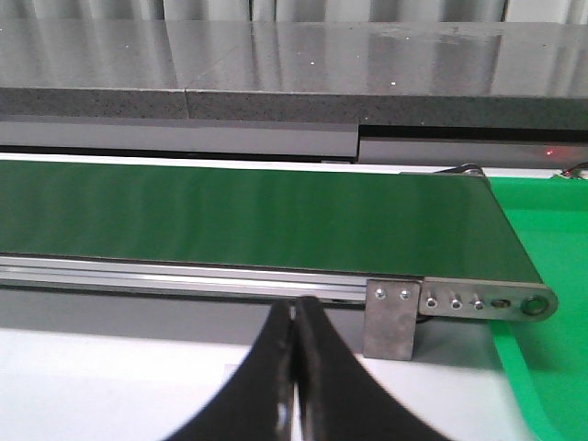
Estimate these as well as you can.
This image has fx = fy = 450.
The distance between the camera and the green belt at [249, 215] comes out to 35.6 cm.
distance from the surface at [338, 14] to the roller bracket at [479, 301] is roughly 99.5 cm
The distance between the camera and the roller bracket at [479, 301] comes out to 27.9 cm.
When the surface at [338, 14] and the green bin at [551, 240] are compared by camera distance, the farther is the surface at [338, 14].
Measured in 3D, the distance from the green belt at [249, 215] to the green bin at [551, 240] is 29.4 cm.
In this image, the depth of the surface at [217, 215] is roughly 35.7 cm.
